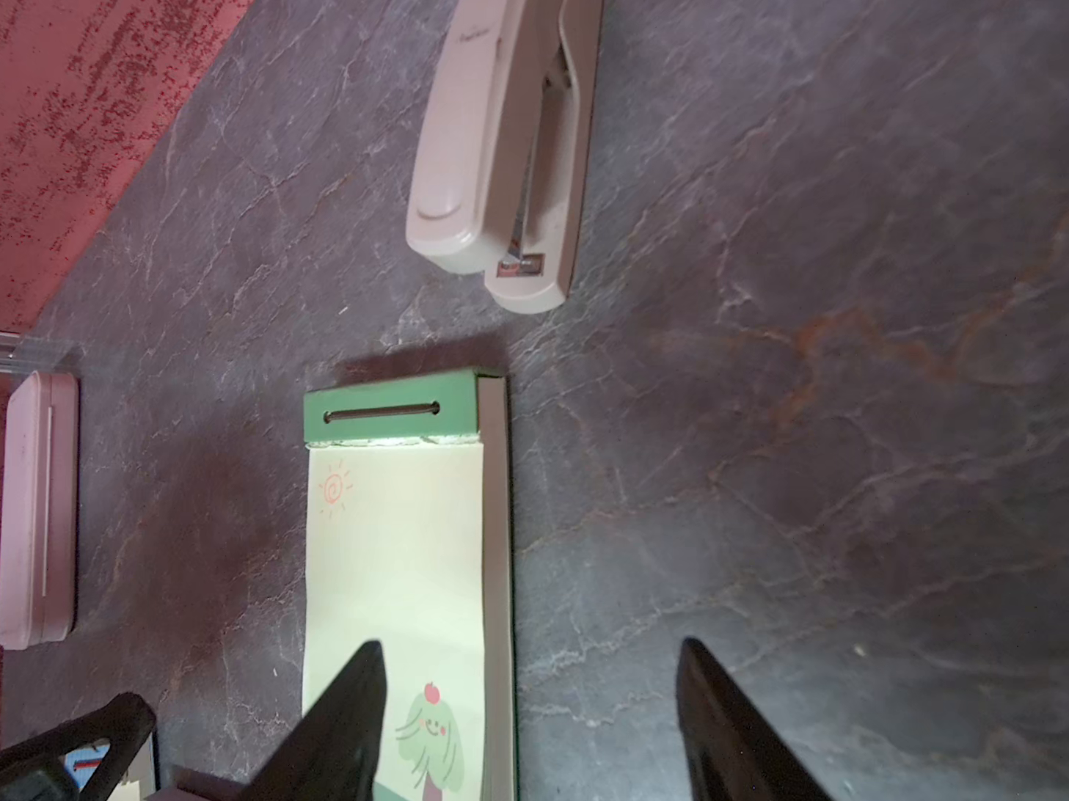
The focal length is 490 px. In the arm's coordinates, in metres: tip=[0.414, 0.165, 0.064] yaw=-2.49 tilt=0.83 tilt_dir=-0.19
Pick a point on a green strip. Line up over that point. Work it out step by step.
Green strip: pixel (451, 389)
Where the gripper would land: (637, 606)
Error right in the image ≈ -0.053 m
Error up in the image ≈ 0.058 m
Image right, in the arm's axes = (cos(yaw), sin(yaw)) = (cos(-2.49), sin(-2.49)) = (-0.795, -0.606)
Image up, in the arm's axes = (-sin(yaw), cos(yaw)) = (0.606, -0.795)
Move = error right × image right + error up × image up = -0.053 × (-0.795, -0.606) + 0.058 × (0.606, -0.795) = (0.077, -0.014) m
Goal = tip + move = (0.414, 0.165) + (0.077, -0.014) = (0.491, 0.151) m
Distance to move = √(0.077² + (-0.014)²) = 0.078 m
Already lined up (within 0.02 m)? 0.078 ≥ 0.02, so no
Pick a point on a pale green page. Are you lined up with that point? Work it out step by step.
Pale green page: pixel (392, 499)
Where the gripper would land: (637, 606)
Error right in the image ≈ -0.084 m
Error up in the image ≈ 0.024 m
Image right, in the arm's axes = (cos(yaw), sin(yaw)) = (cos(-2.49), sin(-2.49)) = (-0.795, -0.606)
Image up, in the arm's axes = (-sin(yaw), cos(yaw)) = (0.606, -0.795)
Move = error right × image right + error up × image up = -0.084 × (-0.795, -0.606) + 0.024 × (0.606, -0.795) = (0.081, 0.032) m
Goal = tip + move = (0.414, 0.165) + (0.081, 0.032) = (0.495, 0.197) m
Distance to move = √(0.081² + 0.032²) = 0.087 m
Lined up (within 0.02 m)? 0.087 ≥ 0.02, so no
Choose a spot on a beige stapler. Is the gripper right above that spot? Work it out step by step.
Beige stapler: pixel (500, 160)
Where the gripper would land: (637, 606)
Error right in the image ≈ -0.014 m
Error up in the image ≈ 0.107 m
Image right, in the arm's axes = (cos(yaw), sin(yaw)) = (cos(-2.49), sin(-2.49)) = (-0.795, -0.606)
Image up, in the arm's axes = (-sin(yaw), cos(yaw)) = (0.606, -0.795)
Move = error right × image right + error up × image up = -0.014 × (-0.795, -0.606) + 0.107 × (0.606, -0.795) = (0.076, -0.077) m
Goal = tip + move = (0.414, 0.165) + (0.076, -0.077) = (0.490, 0.088) m
Distance to move = √(0.076² + (-0.077)²) = 0.108 m
Lined up (within 0.02 m)? 0.108 ≥ 0.02, so no
